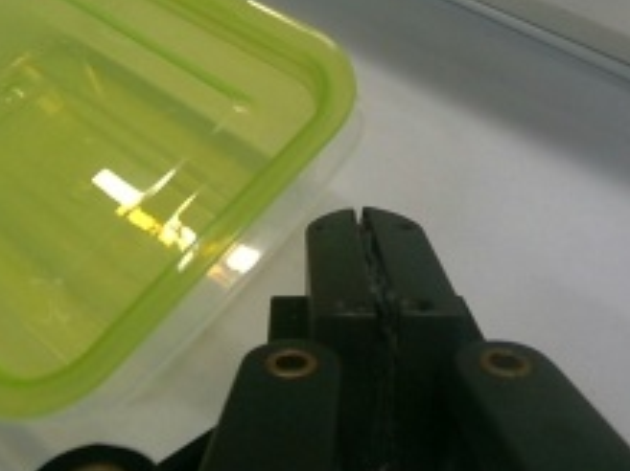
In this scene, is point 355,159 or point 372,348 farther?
point 355,159

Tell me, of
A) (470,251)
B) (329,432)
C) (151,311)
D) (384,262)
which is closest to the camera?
(329,432)

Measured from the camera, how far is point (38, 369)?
0.17m

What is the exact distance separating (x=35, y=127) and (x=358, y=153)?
109mm

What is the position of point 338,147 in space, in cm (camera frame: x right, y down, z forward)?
(0.7, -2.8, 19.7)

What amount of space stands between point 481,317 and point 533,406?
0.348 ft

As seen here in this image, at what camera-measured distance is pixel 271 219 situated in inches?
7.28

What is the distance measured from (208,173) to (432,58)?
0.09 m

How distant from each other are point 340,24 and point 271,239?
0.09 m

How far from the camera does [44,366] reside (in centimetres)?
16.8

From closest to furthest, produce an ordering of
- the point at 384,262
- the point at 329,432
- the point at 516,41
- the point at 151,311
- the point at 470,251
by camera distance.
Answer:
the point at 329,432 < the point at 384,262 < the point at 151,311 < the point at 470,251 < the point at 516,41

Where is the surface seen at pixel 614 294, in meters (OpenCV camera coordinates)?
(0.079, 0.016, 0.166)

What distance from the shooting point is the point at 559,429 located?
0.06 metres

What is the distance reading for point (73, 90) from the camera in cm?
21.6

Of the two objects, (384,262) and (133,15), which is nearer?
(384,262)

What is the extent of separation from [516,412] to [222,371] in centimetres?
11.3

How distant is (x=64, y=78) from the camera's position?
218 millimetres

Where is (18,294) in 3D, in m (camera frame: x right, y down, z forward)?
(-0.086, 0.017, 0.179)

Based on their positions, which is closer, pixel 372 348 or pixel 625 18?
pixel 372 348

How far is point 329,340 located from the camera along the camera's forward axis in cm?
7.8

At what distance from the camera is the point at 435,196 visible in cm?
18.6

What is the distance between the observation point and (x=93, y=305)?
0.577ft
